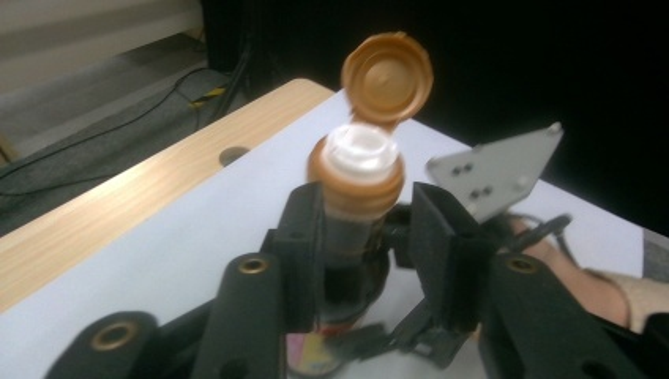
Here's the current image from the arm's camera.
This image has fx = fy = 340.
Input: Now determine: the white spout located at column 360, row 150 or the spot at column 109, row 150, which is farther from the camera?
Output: The spot at column 109, row 150
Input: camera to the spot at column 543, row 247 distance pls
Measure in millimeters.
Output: 219 mm
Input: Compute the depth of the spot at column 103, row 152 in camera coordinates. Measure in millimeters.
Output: 1360 mm
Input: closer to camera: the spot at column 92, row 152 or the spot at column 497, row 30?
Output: The spot at column 497, row 30
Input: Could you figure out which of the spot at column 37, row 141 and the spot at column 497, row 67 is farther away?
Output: The spot at column 37, row 141
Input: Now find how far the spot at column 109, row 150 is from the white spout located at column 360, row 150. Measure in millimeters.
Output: 1547 mm
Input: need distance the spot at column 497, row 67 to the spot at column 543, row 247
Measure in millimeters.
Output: 856 mm
